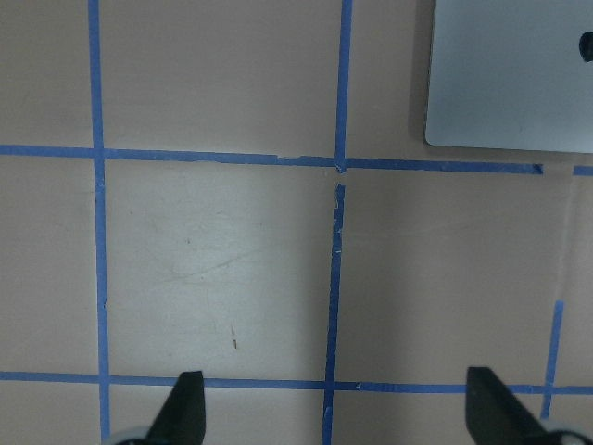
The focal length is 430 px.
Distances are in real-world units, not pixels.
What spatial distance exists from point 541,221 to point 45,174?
50.7 cm

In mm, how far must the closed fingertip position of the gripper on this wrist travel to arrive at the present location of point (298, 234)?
287

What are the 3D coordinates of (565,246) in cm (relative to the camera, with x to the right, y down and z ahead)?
(27.9, 2.3, 44.8)

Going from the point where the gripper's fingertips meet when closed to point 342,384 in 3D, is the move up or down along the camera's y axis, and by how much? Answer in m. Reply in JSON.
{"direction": "down", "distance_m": 0.117}

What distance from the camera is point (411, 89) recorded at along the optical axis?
42.3 cm

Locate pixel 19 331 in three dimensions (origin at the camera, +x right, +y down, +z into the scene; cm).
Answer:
(-29.6, 11.4, 45.4)

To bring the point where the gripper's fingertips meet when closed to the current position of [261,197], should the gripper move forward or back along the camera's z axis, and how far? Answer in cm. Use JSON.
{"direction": "forward", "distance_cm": 27.7}

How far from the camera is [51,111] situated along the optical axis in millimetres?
422

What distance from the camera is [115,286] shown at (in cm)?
44.9

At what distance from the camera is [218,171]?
433 mm

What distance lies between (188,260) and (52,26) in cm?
26.0

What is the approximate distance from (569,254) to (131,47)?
1.608 ft

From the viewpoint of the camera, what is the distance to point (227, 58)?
417mm

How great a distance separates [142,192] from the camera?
1.426 ft

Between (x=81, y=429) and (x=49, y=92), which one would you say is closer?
(x=49, y=92)

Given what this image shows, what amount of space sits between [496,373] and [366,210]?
9.08 inches

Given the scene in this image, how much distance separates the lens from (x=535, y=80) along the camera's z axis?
41.6cm

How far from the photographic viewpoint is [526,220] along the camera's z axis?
44.4 centimetres

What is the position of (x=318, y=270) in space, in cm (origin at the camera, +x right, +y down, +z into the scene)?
(2.0, 4.8, 44.9)

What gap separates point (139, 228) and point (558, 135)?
430 mm

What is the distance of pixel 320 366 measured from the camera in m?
0.465

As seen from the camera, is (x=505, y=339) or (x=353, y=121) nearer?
(x=353, y=121)

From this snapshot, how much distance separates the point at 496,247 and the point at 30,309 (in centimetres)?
49.2

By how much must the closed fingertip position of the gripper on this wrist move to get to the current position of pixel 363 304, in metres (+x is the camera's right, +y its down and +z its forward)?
(0.056, 0.028, 0.295)

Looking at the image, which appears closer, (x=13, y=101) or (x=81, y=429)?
(x=13, y=101)
